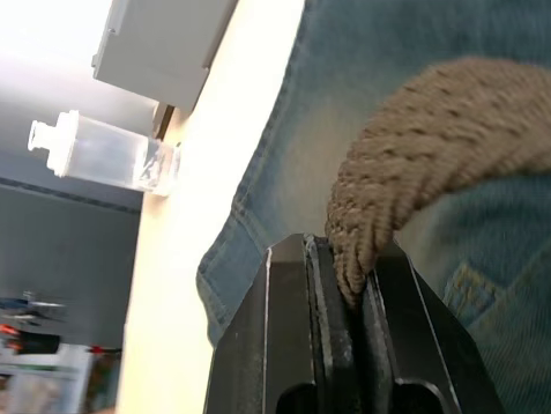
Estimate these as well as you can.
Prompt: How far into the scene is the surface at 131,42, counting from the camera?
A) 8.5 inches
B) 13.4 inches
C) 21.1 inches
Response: C

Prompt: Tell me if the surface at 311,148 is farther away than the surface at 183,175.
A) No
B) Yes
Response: A

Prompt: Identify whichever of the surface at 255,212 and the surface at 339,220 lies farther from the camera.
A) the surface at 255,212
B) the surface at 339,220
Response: A

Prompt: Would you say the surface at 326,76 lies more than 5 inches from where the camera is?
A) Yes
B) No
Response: A

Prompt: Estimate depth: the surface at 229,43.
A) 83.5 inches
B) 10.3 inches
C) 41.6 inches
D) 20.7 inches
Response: D

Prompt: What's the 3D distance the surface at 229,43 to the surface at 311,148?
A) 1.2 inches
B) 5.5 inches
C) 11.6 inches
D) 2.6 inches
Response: C

